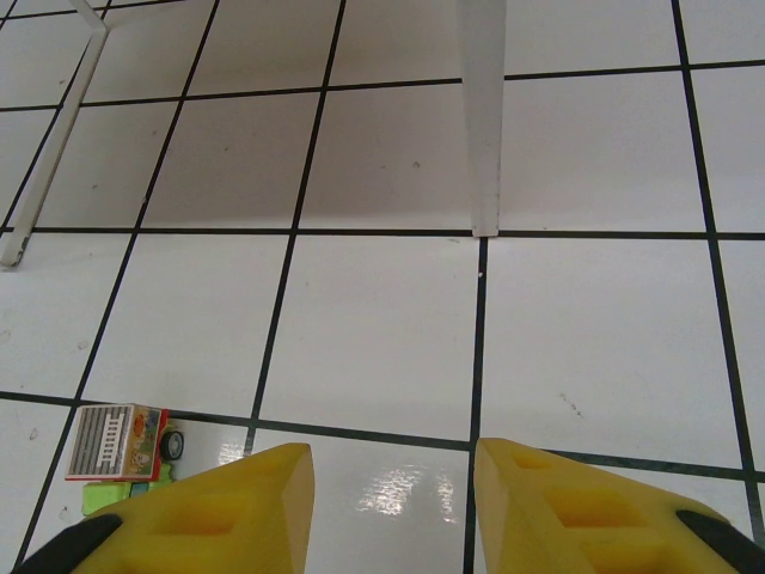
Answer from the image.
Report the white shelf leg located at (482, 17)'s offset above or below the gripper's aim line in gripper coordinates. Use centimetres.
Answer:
8.2 cm up
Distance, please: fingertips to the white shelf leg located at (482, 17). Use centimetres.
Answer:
11.0 cm
